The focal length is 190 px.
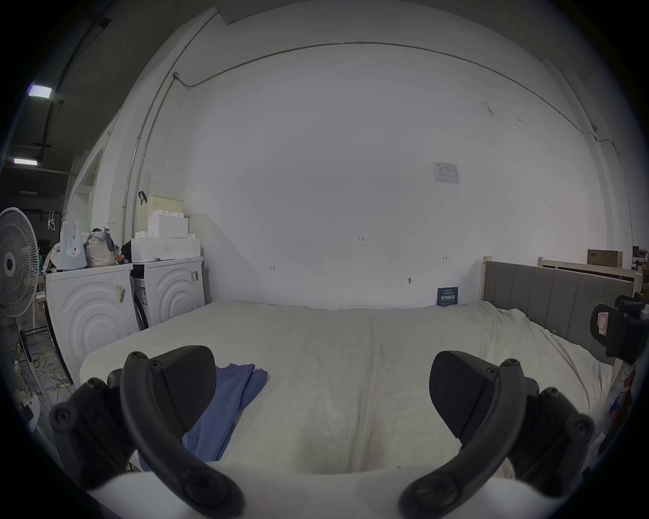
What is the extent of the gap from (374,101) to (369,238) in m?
1.164

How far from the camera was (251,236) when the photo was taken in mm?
1379

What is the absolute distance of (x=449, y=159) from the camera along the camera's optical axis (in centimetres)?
113.4

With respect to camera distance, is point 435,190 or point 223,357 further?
point 435,190

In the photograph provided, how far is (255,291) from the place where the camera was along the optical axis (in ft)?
4.573

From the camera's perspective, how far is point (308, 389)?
45.6 cm

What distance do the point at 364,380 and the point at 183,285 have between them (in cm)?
129.2

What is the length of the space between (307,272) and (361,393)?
96.1 cm

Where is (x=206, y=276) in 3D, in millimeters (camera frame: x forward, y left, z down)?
(1461, 1032, 142)

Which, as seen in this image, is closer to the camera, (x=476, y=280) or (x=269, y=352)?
(x=269, y=352)

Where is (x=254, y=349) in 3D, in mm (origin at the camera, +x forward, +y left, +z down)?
(665, 274, 348)

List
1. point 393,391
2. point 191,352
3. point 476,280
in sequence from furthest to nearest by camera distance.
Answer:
1. point 476,280
2. point 393,391
3. point 191,352

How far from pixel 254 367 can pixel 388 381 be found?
41.0 centimetres

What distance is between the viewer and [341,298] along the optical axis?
1.301 meters

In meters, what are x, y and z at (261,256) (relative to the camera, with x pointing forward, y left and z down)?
(1.375, 0.469, -0.024)

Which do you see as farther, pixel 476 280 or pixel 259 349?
pixel 476 280

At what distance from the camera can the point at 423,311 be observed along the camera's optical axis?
1068 millimetres

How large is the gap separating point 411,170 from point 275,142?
41.80 inches

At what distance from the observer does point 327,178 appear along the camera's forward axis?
127.5 centimetres

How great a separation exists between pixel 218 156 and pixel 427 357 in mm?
2030

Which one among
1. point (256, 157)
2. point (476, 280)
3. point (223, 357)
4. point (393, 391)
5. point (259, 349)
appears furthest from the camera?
point (256, 157)

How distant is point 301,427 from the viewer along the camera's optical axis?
1.044 ft

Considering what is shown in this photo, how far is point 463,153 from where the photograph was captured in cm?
110.9
